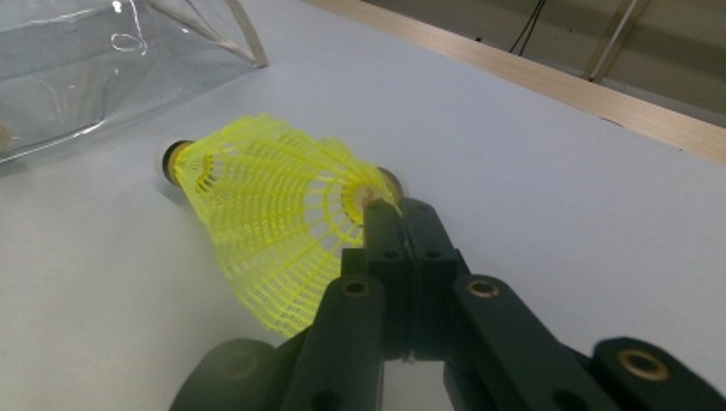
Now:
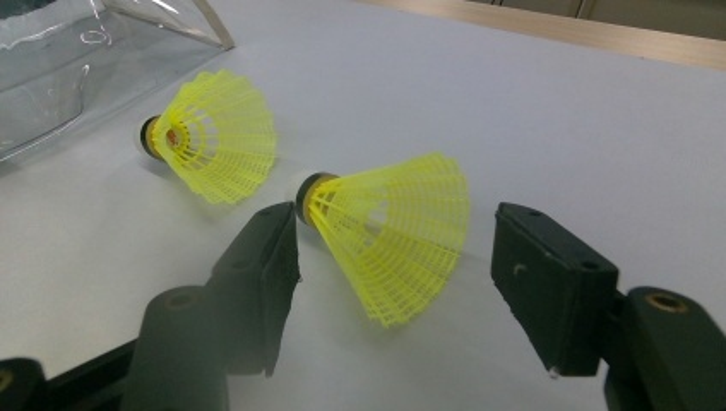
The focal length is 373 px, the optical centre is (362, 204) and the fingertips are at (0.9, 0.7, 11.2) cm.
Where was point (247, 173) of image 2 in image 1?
[268, 217]
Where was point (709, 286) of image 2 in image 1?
out of view
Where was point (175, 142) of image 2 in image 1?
[197, 172]
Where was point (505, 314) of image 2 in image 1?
out of view
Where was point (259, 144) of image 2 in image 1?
[285, 188]
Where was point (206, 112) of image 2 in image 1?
[235, 145]
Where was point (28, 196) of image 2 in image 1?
[32, 203]
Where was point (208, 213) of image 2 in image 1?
[221, 254]
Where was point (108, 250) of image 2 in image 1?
[110, 284]
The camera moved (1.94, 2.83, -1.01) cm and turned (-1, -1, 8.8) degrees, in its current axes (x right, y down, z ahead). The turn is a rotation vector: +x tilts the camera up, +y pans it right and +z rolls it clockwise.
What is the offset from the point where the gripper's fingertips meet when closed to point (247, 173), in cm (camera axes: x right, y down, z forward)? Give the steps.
Same point in image 1: (268, 217)
Lens distortion: small
Corrected for the turn = (268, 217) rotated by (1, 1, -8.8) degrees = (278, 224)
Shift in y = 224 - 173 = 51 px
Pixels from centre = 224 - 204 = 20 px
Depth = (focal length · move down - pixels from centre · move ahead) / shift = (373 · 2.83 - 20 · (-1.01)) / 51 = (1055.59 - (-20.2)) / 51 = 1075.79 / 51 = 21.1 cm
Right of the camera = (x - centre x) · depth / focal length = (247 - 362) · 21.1 / 373 = -6.5 cm
Down from the camera = (y - centre y) · depth / focal length = (173 - 204) · 21.1 / 373 = -1.8 cm
Offset = (right, down, depth) - fingertips = (-6.5, -1.8, 21.1) - (0.9, 0.7, 11.2) = (-7.4, -2.5, 9.9) cm
Would closing now pinch that exact spot? no
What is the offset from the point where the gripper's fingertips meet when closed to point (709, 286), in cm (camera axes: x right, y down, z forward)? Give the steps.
Same point in image 1: out of view, so can't triangulate
Depth ≈ 15.1 cm
Right of the camera ≈ 14.2 cm
Down from the camera ≈ 3.3 cm
Offset = (right, down, depth) - fingertips = (14.2, 3.3, 15.1) - (0.9, 0.7, 11.2) = (13.3, 2.6, 3.9) cm
Would closing now pinch that exact spot? no
